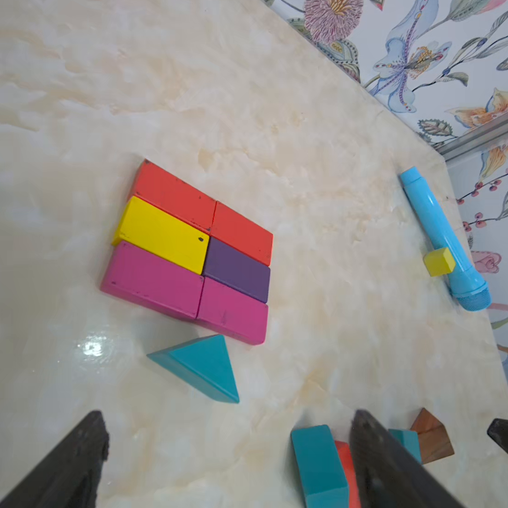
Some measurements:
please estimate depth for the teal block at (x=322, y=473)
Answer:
approximately 8 inches
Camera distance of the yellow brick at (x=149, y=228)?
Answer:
approximately 8 inches
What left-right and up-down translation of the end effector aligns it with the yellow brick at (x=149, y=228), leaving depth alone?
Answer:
left: 2 inches, up: 0 inches
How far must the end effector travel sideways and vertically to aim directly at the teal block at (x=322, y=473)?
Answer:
right: 2 inches, down: 5 inches
